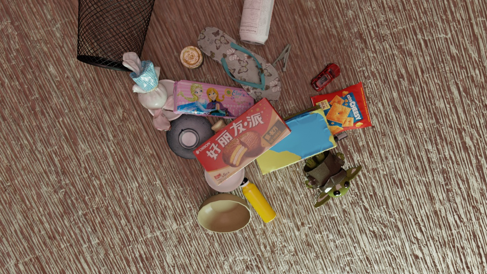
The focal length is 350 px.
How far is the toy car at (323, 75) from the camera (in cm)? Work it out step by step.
Opposite edges: (312, 87), (338, 65)
Actual size ≈ 9.4 cm
Size in pixels = √((338 - 312)² + (87 - 65)²) = 34 px
Depth = focal length · actual size / size in pixels = 350 · 9.4 / 34 = 96.8 cm
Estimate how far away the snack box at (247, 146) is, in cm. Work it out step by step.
Opposite edges: (204, 169), (278, 114)
Actual size ≈ 24.0 cm
Size in pixels = √((278 - 204)² + (169 - 114)²) = 92 px
Depth = focal length · actual size / size in pixels = 350 · 24.0 / 92 = 91.3 cm
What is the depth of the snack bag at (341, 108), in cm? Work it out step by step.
Opposite edges: (312, 104), (363, 91)
Actual size ≈ 15.1 cm
Size in pixels = √((363 - 312)² + (104 - 91)²) = 53 px
Depth = focal length · actual size / size in pixels = 350 · 15.1 / 53 = 99.7 cm
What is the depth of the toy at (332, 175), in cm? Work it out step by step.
Opposite edges: (308, 187), (360, 165)
Actual size ≈ 16.3 cm
Size in pixels = √((360 - 308)² + (187 - 165)²) = 56 px
Depth = focal length · actual size / size in pixels = 350 · 16.3 / 56 = 101.9 cm
